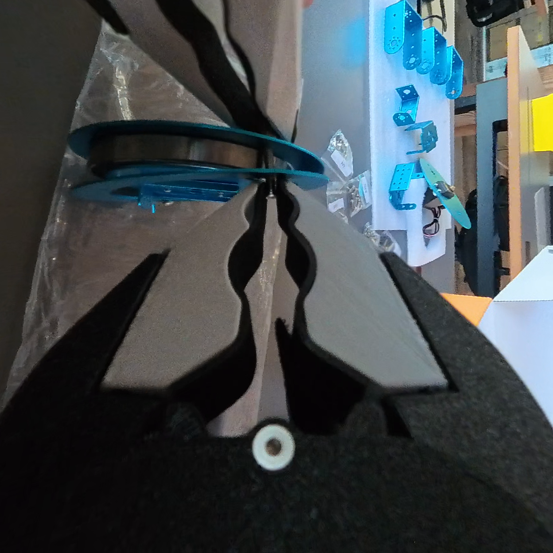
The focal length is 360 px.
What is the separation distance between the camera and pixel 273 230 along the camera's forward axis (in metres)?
0.301

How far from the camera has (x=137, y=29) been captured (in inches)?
4.27

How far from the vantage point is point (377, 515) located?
51 millimetres

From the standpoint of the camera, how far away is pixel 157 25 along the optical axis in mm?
105

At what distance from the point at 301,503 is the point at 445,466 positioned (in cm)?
2.1

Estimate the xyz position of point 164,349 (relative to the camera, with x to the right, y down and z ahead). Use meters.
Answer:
(-0.022, 0.013, 0.073)

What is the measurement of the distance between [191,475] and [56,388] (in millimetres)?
31

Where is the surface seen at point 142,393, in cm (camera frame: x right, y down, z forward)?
(-2.4, 2.0, 6.7)

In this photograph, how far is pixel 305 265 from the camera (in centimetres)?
9.8

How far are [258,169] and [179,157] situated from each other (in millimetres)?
29

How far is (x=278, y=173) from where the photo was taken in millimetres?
129

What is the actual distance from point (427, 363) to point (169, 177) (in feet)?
0.347

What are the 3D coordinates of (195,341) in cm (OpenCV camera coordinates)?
(-1.6, 1.2, 7.4)

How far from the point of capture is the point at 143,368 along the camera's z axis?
0.230ft

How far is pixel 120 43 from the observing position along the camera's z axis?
0.189 meters

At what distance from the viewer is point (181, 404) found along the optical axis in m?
0.065
